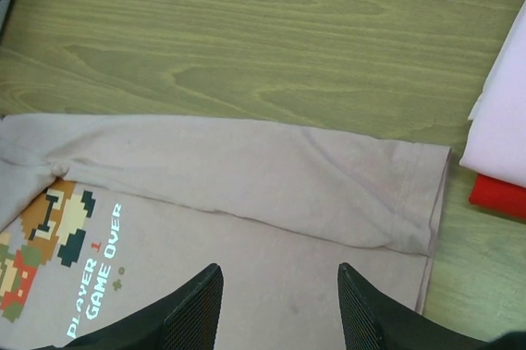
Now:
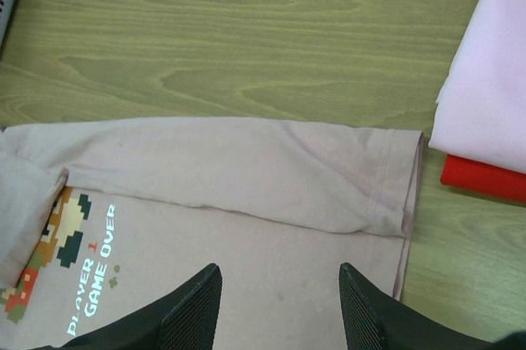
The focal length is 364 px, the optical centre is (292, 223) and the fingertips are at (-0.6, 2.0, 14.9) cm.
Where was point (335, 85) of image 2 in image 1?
[359, 92]
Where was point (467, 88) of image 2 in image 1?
[505, 107]
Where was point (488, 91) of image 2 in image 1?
out of view
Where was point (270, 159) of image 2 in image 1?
[289, 166]
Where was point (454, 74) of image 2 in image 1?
[491, 92]
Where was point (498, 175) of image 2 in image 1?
out of view
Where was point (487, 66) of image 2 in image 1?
out of view
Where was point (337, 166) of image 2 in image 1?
[360, 178]
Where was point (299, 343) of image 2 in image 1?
out of view
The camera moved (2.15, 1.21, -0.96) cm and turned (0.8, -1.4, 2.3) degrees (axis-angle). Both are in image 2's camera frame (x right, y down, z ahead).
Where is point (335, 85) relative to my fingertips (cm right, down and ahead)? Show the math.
In image 1: (359, 92)
Lens distortion: small
Corrected for the turn = (359, 92) rotated by (-0.8, 1.4, -2.3) degrees = (363, 94)
Shift in x = 363 − 335 = 28 px
Pixels from centre = 363 − 292 = 71 px
Depth = (focal length × move right − pixels from centre × move ahead) / shift = (364 × 2.15 − 71 × (-0.96)) / 28 = (782.6 − (-68.16)) / 28 = 850.76 / 28 = 30.4 cm
Right of the camera = (x − centre x) × depth / focal length = (335 − 292) × 30.4 / 364 = 3.6 cm
Down from the camera = (y − centre y) × depth / focal length = (85 − 223) × 30.4 / 364 = -11.5 cm
Offset = (right, down, depth) − fingertips = (3.6, -11.5, 30.4) − (-0.6, 2.0, 14.9) = (4.2, -13.5, 15.5) cm
Between the fingers? no
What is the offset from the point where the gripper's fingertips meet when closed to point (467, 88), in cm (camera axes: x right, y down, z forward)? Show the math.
In image 1: (505, 107)
Lens distortion: small
Corrected for the turn = (505, 107) rotated by (-0.8, 1.4, -2.3) degrees = (511, 102)
Shift in x = 511 − 467 = 44 px
Pixels from centre = 511 − 292 = 219 px
Depth = (focal length × move right − pixels from centre × move ahead) / shift = (364 × 2.15 − 219 × (-0.96)) / 44 = (782.6 − (-210.24)) / 44 = 992.84 / 44 = 22.6 cm
Right of the camera ≈ 11.0 cm
Down from the camera ≈ -8.5 cm
Offset = (right, down, depth) − fingertips = (11.0, -8.5, 22.6) − (-0.6, 2.0, 14.9) = (11.6, -10.5, 7.7) cm
Between the fingers? no
